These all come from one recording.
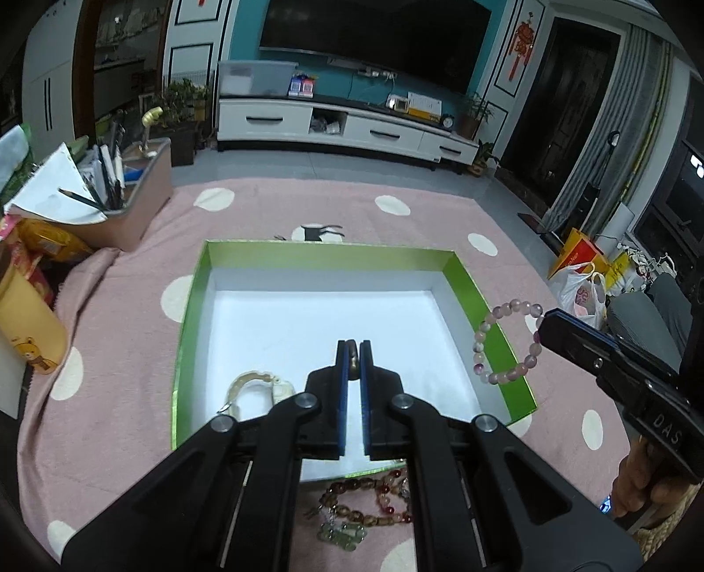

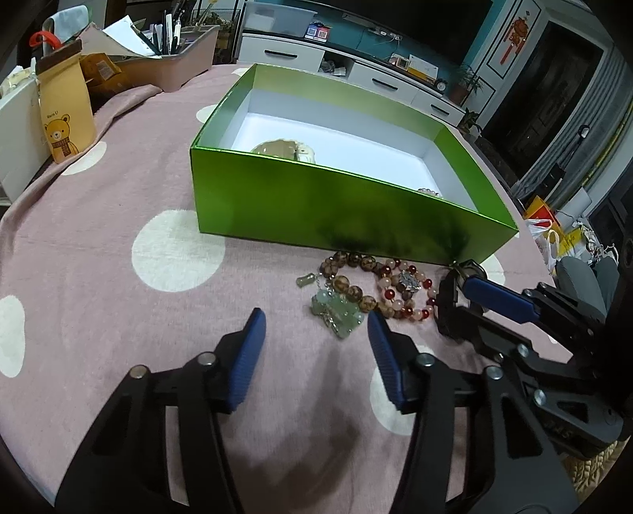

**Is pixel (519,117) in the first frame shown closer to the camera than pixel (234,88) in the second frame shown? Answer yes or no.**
No

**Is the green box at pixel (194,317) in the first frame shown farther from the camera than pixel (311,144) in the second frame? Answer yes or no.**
No

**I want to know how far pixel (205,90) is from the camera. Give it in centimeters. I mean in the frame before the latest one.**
Approximately 123 cm

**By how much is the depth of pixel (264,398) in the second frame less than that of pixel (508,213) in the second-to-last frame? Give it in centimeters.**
178 cm

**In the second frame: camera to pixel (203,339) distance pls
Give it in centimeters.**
Approximately 12 cm

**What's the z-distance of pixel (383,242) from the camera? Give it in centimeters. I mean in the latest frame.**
Approximately 18 cm

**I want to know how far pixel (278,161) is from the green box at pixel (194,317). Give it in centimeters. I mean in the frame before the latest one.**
Approximately 157 cm

